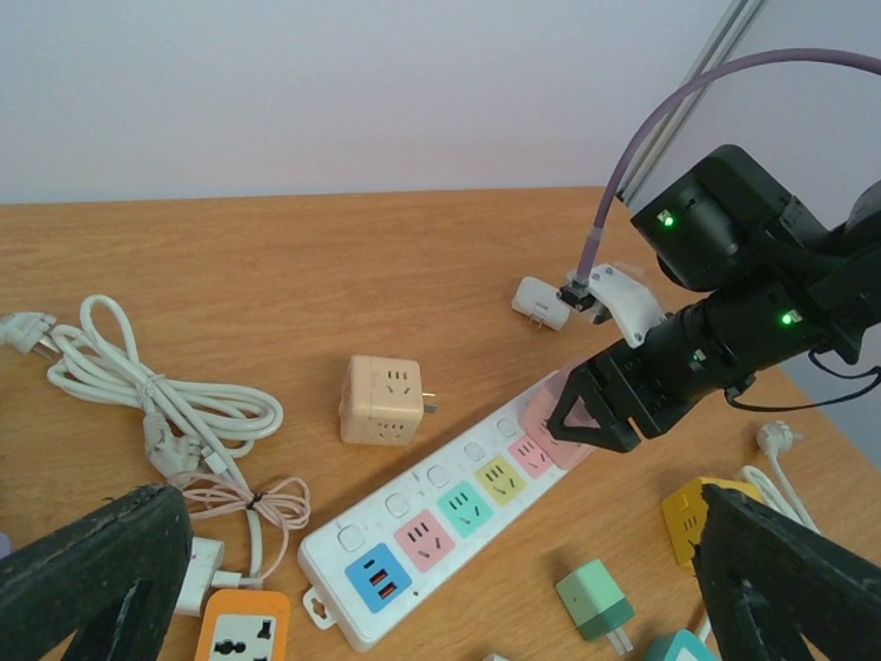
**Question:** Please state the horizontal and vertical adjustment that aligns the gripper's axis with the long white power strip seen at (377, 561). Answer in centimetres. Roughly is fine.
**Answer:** 4 cm to the left and 23 cm down, then it's aligned.

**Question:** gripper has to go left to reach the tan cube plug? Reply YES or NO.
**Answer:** YES

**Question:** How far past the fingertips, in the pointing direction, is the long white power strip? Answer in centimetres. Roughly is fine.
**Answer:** Around 18 cm forward.

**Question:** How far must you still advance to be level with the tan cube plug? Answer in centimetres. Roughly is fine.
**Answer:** 27 cm ahead.

